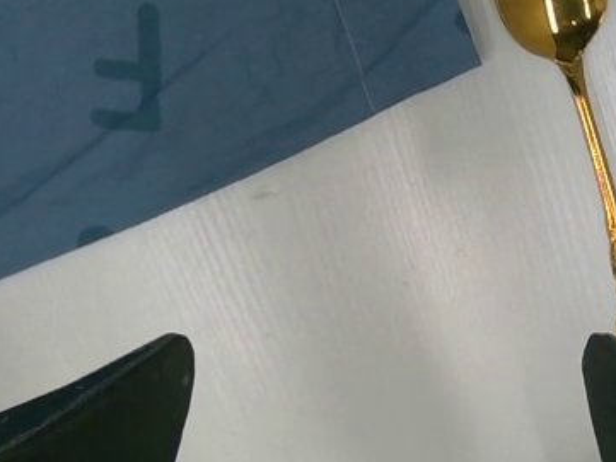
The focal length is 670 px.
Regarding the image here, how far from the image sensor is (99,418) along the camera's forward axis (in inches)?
4.18

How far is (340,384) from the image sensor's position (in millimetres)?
338

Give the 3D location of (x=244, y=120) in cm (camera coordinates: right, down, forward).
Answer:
(-2.7, -5.0, 31.2)

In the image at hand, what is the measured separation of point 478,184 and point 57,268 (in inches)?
8.78

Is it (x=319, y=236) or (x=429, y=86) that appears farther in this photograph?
(x=319, y=236)

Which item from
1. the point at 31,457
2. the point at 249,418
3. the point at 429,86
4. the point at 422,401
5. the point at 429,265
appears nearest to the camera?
the point at 31,457

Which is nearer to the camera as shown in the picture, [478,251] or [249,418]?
[478,251]

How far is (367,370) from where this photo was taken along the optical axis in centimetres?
33.1

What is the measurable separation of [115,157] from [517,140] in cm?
19.0

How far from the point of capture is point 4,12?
0.333 metres

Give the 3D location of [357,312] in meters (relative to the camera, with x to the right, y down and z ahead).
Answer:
(0.025, 0.040, 0.324)

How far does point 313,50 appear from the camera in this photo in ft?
0.961

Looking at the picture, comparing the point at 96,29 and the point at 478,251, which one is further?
the point at 96,29

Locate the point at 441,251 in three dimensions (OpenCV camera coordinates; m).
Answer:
(0.061, 0.009, 0.303)

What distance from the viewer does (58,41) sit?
32.9 cm

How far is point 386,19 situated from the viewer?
0.917 ft

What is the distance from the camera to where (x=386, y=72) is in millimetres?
285

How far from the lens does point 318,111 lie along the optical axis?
0.300 meters

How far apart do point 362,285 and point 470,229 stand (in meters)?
0.059

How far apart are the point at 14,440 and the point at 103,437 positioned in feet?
0.063

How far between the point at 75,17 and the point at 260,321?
0.541ft

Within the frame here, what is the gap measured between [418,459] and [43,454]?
27.7 cm

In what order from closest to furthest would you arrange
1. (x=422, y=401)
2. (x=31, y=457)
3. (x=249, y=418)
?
(x=31, y=457) → (x=422, y=401) → (x=249, y=418)
